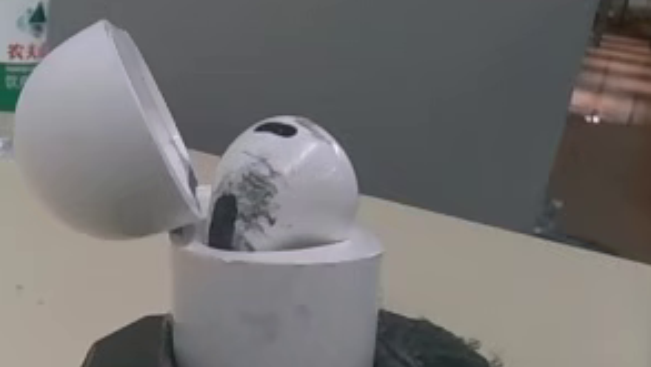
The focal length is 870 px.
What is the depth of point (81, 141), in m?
0.080
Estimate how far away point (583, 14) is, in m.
0.830
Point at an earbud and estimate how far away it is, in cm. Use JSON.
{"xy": [285, 181], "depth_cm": 8.0}
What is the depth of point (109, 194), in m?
0.082
